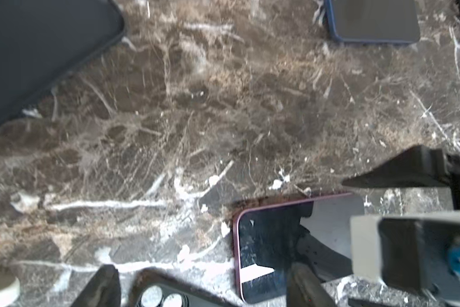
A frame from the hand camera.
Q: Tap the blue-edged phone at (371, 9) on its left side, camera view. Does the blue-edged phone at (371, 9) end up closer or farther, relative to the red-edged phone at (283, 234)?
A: Farther.
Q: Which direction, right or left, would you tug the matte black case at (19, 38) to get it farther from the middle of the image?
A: Left.
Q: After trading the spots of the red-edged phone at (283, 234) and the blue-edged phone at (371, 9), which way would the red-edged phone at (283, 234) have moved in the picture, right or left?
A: Right.
